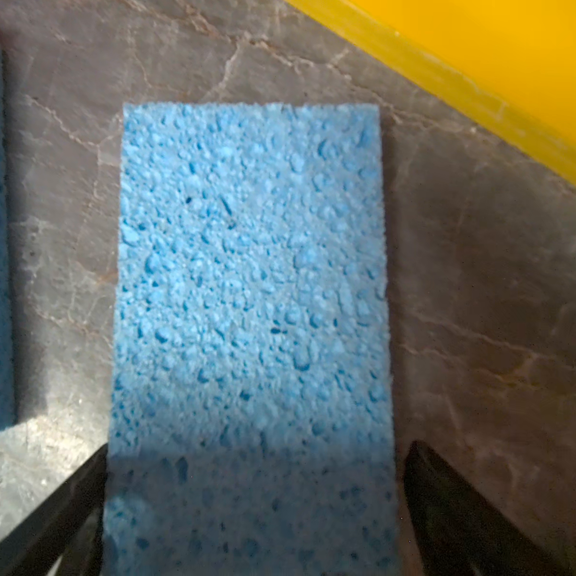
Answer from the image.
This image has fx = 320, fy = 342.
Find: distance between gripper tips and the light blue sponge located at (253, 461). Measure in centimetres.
1.3 centimetres.
